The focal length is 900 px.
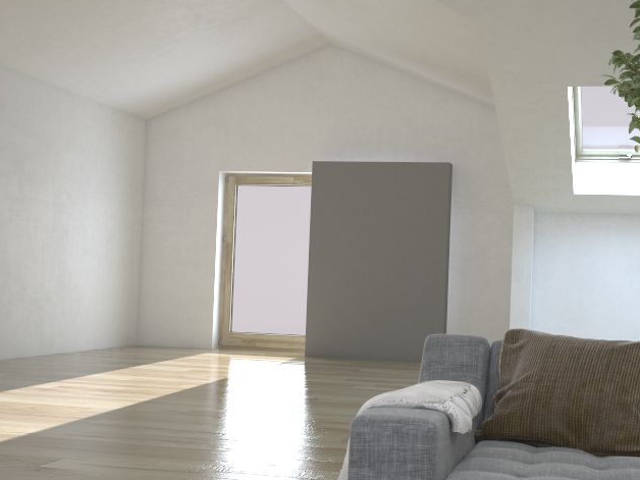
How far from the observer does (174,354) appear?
10.2 metres

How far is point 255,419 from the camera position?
5.55 m

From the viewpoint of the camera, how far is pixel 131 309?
1132 cm

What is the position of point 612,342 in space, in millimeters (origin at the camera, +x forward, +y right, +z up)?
(2515, 840, -296)

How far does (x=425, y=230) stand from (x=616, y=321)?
2367 millimetres

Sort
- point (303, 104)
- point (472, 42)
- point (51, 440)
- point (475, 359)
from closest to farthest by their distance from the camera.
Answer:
point (475, 359), point (51, 440), point (472, 42), point (303, 104)

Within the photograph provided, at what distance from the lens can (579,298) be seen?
29.5 feet

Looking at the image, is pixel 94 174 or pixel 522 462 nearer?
pixel 522 462

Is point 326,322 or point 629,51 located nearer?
point 629,51

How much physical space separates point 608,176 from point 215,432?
204 inches

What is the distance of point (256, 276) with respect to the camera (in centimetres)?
1124

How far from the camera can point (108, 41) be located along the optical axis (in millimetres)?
9133

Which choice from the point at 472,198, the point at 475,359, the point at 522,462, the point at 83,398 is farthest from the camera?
the point at 472,198

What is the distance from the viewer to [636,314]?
8.80m

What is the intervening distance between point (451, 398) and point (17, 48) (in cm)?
757

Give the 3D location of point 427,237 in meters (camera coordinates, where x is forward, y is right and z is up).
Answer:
(10.05, 1.20, 0.02)

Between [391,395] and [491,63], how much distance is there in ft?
17.2

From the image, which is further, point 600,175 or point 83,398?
point 600,175

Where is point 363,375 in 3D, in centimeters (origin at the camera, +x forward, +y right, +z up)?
(836, 40, -126)

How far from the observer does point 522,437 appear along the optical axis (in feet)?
8.03

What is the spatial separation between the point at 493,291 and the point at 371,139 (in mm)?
2300

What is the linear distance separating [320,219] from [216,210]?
1460 millimetres

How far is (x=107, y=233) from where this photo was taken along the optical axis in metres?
10.8
